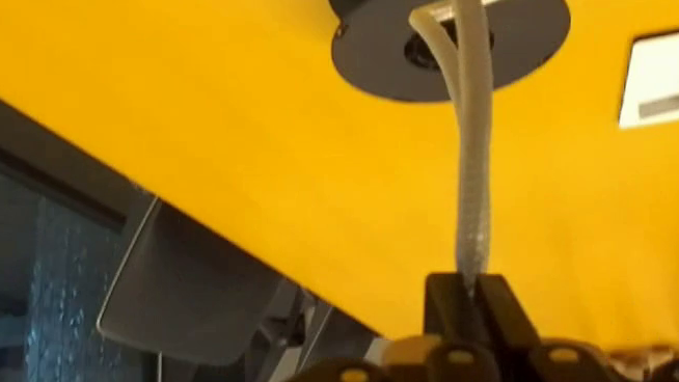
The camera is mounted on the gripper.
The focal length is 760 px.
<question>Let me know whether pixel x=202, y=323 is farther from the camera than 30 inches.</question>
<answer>Yep.</answer>
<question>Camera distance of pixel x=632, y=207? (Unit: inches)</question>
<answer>The camera is 47.6 inches from pixel x=632, y=207.</answer>
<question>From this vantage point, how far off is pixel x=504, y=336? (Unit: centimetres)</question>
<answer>It's about 14.3 centimetres away.</answer>
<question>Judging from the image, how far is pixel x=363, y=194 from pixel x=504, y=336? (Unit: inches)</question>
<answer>It's about 38.0 inches.</answer>
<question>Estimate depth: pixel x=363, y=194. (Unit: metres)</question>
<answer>About 1.108 metres from the camera.</answer>
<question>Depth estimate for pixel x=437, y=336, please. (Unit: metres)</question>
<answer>Depth: 0.141 metres.</answer>
